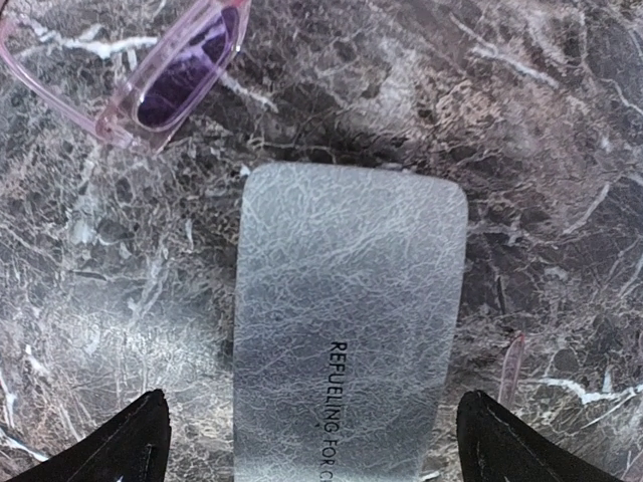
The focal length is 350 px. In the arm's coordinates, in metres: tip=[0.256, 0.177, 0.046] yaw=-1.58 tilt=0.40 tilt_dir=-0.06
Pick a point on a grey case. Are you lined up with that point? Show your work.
Grey case: at (347, 331)
Spot straight below the gripper: (313, 413)
Offset right in the image ≈ 0.010 m
Offset up in the image ≈ 0.026 m
Image right, in the arm's axes = (cos(yaw), sin(yaw)) = (cos(-1.58), sin(-1.58)) = (-0.009, -1.000)
Image up, in the arm's axes = (-sin(yaw), cos(yaw)) = (1.000, -0.009)
Move = offset right × image right + offset up × image up = 0.010 × (-0.009, -1.000) + 0.026 × (1.000, -0.009) = (0.026, -0.010) m
Target = tip + move = (0.256, 0.177) + (0.026, -0.010) = (0.282, 0.167) m
Distance to move = √(0.026² + (-0.010)²) = 0.028 m
Lined up (within 0.02 m)? 0.028 ≥ 0.02, so no
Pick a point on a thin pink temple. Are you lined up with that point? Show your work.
Thin pink temple: at (512, 367)
Spot straight below the gripper: (313, 413)
Offset right in the image ≈ 0.090 m
Offset up in the image ≈ -0.006 m, ignoring height (the point only appears above the landing spot because of the viewpoint)
Image right, in the arm's axes = (cos(yaw), sin(yaw)) = (cos(-1.58), sin(-1.58)) = (-0.009, -1.000)
Image up, in the arm's axes = (-sin(yaw), cos(yaw)) = (1.000, -0.009)
Move = offset right × image right + offset up × image up = 0.090 × (-0.009, -1.000) + (-0.006) × (1.000, -0.009) = (-0.007, -0.090) m
Target = tip + move = (0.256, 0.177) + (-0.007, -0.090) = (0.249, 0.087) m
Distance to move = √((-0.007)² + (-0.090)²) = 0.090 m
Lined up (within 0.02 m)? 0.090 ≥ 0.02, so no
